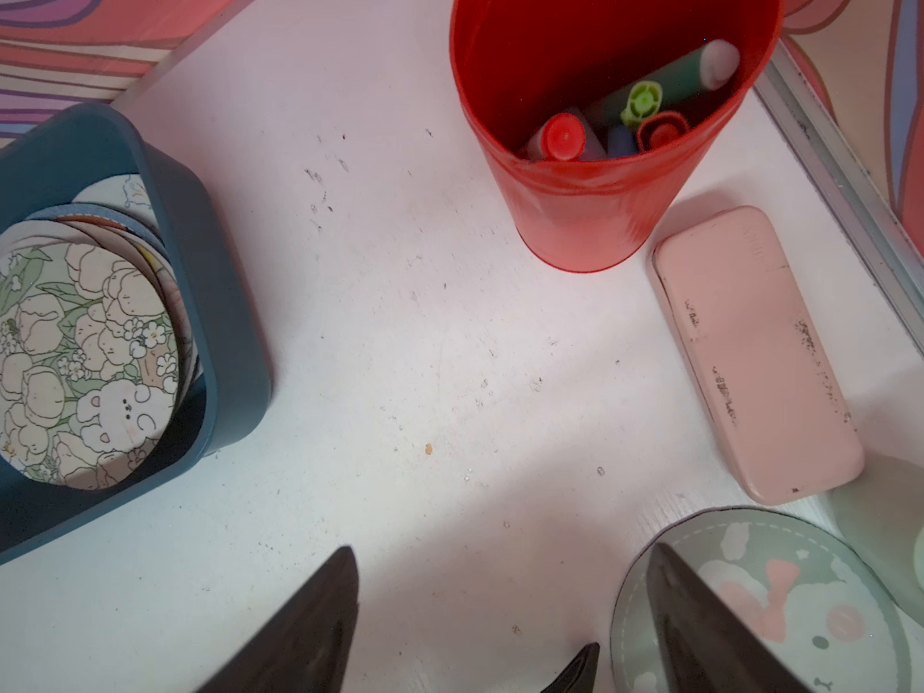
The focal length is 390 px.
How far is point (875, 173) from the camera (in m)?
0.262
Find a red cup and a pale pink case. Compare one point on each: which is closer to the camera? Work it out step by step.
Red cup: at (565, 203), depth ≈ 15.4 cm
Pale pink case: at (785, 429), depth ≈ 23.1 cm
Depths: 15.4 < 23.1
Closer: red cup
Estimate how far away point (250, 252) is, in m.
0.322
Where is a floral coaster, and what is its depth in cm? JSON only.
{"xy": [76, 333], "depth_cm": 30.1}
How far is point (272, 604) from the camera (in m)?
0.309
